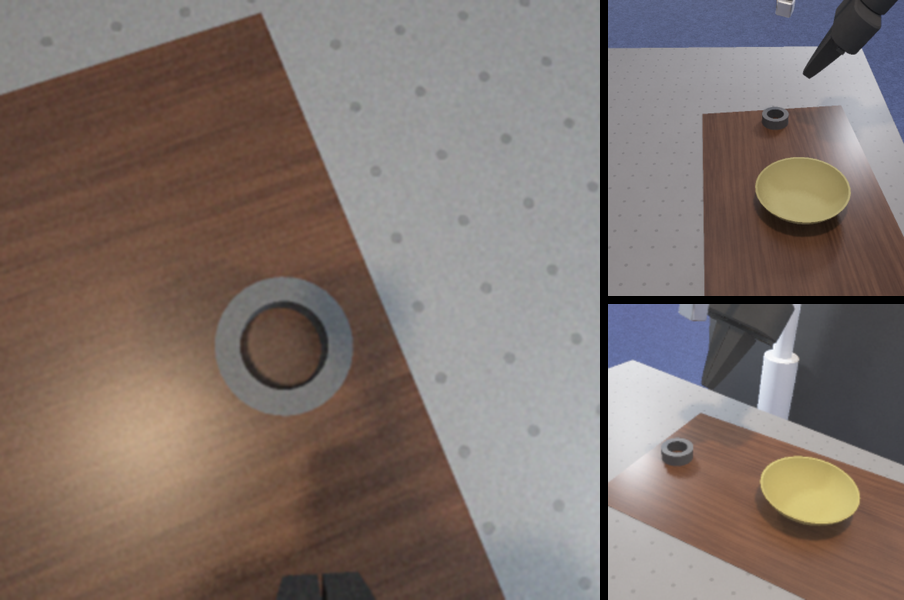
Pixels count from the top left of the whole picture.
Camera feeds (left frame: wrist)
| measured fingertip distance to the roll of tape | 11 cm |
